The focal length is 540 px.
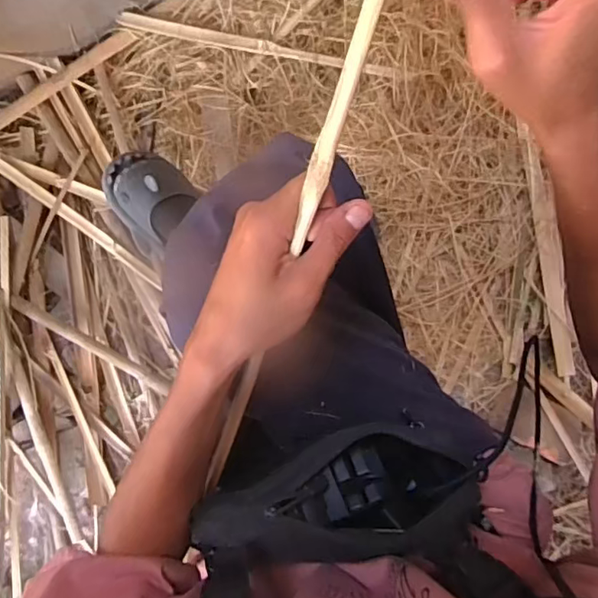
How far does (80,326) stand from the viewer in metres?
0.99

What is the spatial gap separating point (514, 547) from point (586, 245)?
256 mm

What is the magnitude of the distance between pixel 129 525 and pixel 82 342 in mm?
626

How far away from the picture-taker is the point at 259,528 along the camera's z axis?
0.42m

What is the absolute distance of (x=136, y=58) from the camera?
1.01 m

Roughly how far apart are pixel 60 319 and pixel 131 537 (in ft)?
2.20

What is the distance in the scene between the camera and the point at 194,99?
3.284 feet

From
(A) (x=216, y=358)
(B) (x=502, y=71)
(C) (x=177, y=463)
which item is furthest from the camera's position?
(C) (x=177, y=463)

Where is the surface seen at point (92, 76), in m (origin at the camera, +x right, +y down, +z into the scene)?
(-0.390, -0.420, 1.021)

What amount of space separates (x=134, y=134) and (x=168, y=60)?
0.502 ft

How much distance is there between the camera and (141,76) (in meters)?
1.01

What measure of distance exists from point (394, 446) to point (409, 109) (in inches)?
25.38

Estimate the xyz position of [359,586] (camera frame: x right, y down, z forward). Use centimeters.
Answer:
(4.8, 22.8, 42.8)

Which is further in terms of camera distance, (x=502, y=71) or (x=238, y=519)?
(x=238, y=519)

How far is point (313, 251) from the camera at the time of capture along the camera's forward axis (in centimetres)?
33.2

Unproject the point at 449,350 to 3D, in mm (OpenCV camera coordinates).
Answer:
(263, 90, 943)

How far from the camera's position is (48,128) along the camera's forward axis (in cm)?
101.2

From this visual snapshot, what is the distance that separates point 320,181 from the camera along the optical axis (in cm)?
31.2

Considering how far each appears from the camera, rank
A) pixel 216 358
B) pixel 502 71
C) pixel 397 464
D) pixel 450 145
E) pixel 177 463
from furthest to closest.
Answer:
1. pixel 450 145
2. pixel 397 464
3. pixel 177 463
4. pixel 216 358
5. pixel 502 71

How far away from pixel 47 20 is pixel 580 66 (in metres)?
0.95

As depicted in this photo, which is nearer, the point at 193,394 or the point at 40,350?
the point at 193,394

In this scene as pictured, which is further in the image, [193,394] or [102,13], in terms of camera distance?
[102,13]

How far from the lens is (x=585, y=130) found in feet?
0.97
